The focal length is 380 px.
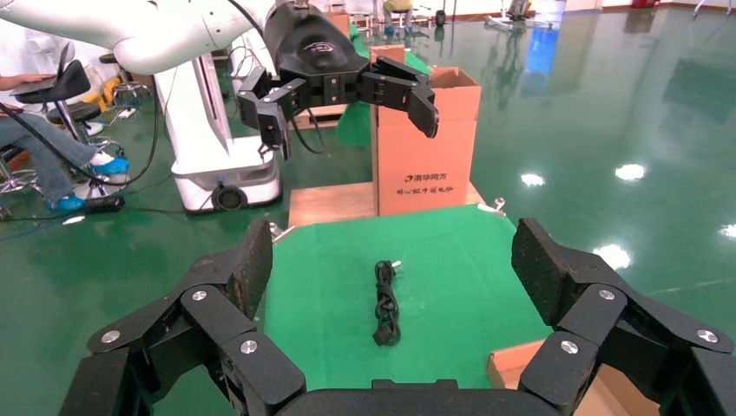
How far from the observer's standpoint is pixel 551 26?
216.84 inches

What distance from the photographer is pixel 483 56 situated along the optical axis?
15.005 ft

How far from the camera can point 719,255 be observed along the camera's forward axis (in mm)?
1740

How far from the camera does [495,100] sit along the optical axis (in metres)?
3.42

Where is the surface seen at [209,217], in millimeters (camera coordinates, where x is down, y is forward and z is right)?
(29, 2249, -958)

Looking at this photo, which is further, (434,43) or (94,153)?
(434,43)

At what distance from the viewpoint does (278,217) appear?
2181 millimetres

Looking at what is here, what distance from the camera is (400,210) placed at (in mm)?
1691

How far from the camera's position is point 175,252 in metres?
2.00

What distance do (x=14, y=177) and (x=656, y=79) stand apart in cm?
557.4

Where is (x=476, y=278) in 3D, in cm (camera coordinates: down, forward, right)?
(13.9, 78.9, 22.0)

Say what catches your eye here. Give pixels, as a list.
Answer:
- bundled black power cord (385, 302)
- tall cardboard carton (423, 142)

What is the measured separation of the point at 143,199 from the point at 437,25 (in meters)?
4.90

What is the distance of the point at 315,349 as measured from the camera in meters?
0.66

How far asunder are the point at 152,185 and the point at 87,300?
1.05 metres

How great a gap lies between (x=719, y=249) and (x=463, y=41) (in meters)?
4.22

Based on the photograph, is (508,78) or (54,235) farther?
(508,78)

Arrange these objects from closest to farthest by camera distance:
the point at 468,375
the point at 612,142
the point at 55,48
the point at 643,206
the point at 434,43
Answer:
the point at 468,375
the point at 643,206
the point at 612,142
the point at 55,48
the point at 434,43
